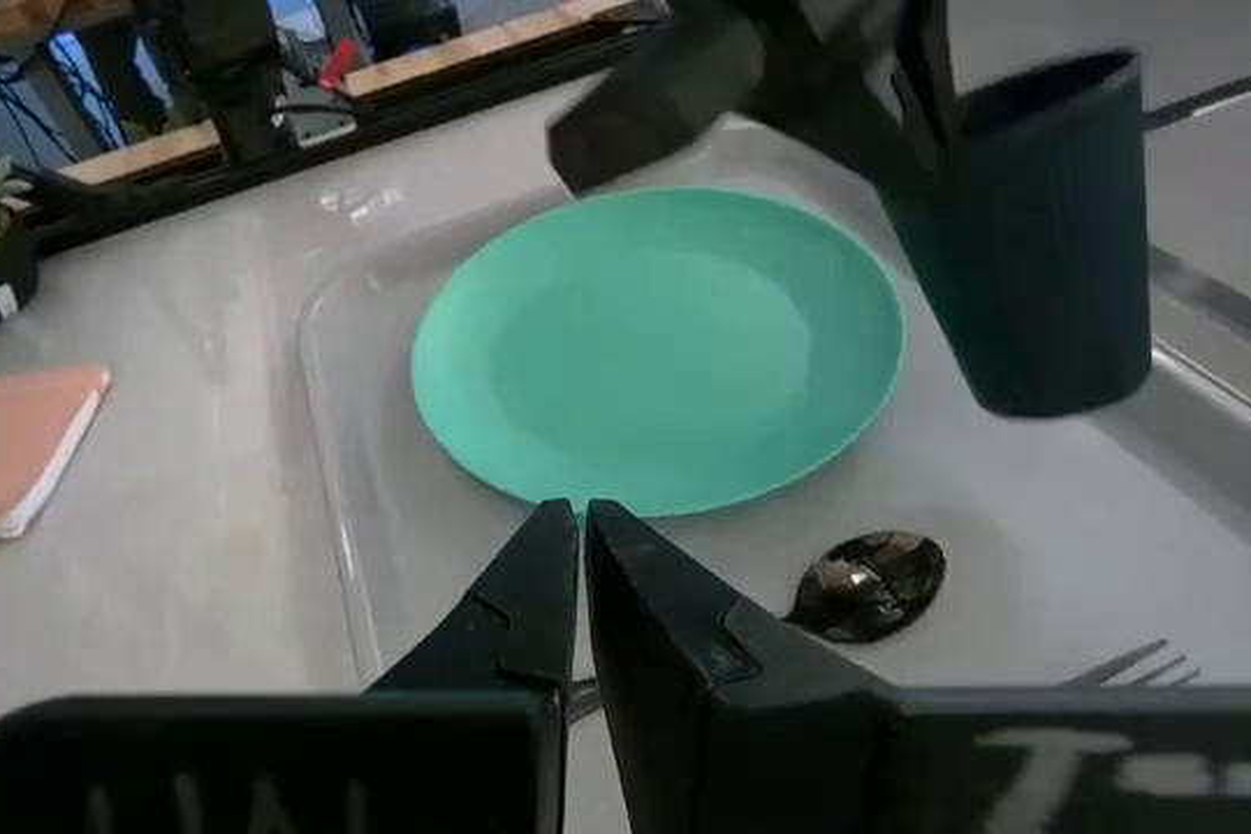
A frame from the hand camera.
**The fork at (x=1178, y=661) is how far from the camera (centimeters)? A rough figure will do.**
25

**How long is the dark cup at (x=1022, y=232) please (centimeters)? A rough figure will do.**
11

